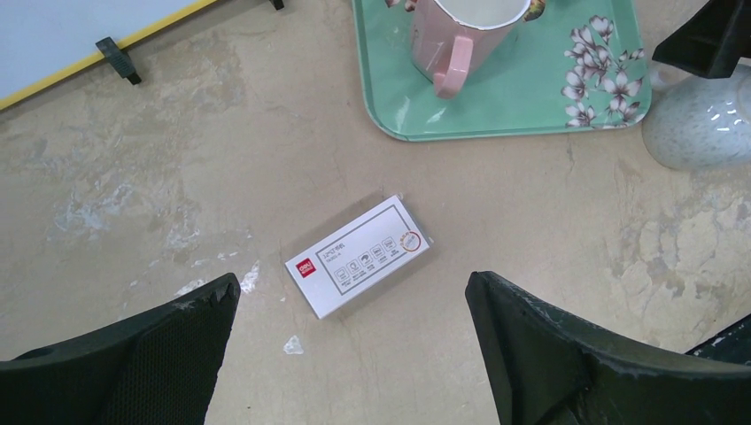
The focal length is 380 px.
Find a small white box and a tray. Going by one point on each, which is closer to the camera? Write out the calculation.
Small white box: pixel (379, 243), depth ≈ 32.1 cm
Tray: pixel (543, 88), depth ≈ 39.8 cm
Compare the depths: 32.1 < 39.8
Closer: small white box
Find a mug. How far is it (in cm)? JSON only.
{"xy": [460, 27], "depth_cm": 27.3}
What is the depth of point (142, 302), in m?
0.32
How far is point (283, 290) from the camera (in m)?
0.34
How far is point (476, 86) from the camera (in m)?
0.39
